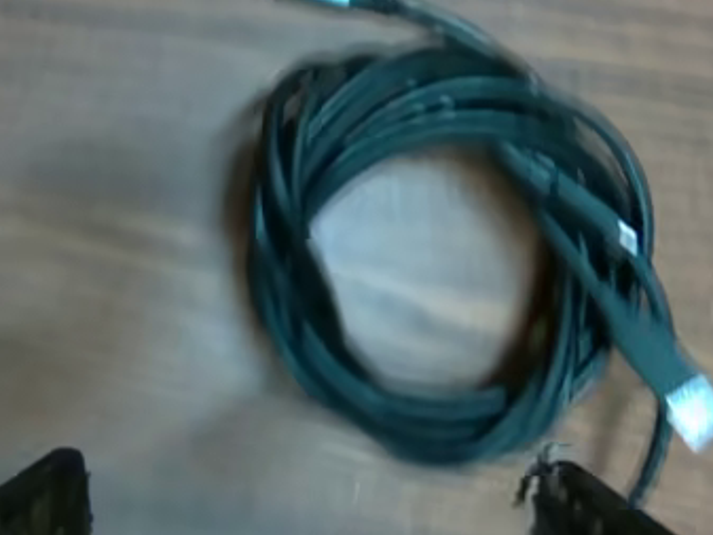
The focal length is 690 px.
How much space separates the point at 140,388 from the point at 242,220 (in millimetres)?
53

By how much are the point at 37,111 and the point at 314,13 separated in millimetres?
82

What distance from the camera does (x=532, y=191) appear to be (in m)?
0.192

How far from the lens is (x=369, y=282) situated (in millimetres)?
202

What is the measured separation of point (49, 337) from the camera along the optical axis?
0.179 metres

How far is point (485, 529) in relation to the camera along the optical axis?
0.210m

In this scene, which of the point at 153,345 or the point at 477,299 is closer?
the point at 153,345

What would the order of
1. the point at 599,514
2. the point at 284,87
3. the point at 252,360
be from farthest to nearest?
the point at 252,360, the point at 284,87, the point at 599,514

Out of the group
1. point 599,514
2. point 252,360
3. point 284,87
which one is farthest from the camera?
point 252,360

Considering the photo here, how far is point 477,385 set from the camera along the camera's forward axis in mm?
210

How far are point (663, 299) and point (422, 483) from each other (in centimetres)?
8.6

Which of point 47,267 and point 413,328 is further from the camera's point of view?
point 413,328

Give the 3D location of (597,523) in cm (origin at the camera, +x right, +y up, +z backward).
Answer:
(2.7, -2.9, -7.9)

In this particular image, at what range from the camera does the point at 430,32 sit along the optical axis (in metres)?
0.208

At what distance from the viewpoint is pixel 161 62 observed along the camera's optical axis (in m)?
0.187

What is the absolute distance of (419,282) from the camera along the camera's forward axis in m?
0.206

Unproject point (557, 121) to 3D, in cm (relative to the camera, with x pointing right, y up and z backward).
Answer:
(5.4, 4.0, -18.8)

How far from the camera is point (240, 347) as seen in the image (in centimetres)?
19.2

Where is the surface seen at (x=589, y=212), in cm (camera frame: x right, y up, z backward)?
(6.3, 1.5, -18.8)

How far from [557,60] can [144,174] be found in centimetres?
13.2

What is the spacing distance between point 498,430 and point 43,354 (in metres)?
0.125
